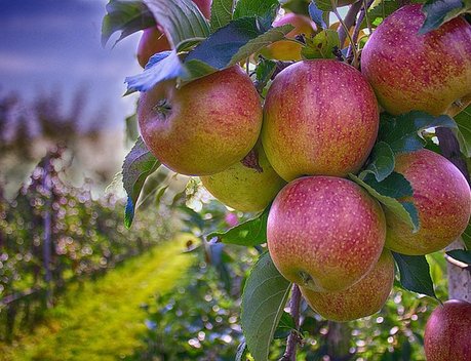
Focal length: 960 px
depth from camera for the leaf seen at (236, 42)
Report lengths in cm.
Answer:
57.3 centimeters
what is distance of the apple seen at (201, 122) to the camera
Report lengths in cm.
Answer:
57.5 centimeters
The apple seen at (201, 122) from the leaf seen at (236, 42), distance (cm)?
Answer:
5.2 centimeters
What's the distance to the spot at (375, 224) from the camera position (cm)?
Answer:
58.2 centimeters
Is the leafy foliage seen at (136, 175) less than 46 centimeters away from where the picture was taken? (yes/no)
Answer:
no
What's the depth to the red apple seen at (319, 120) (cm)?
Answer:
59.0 centimeters
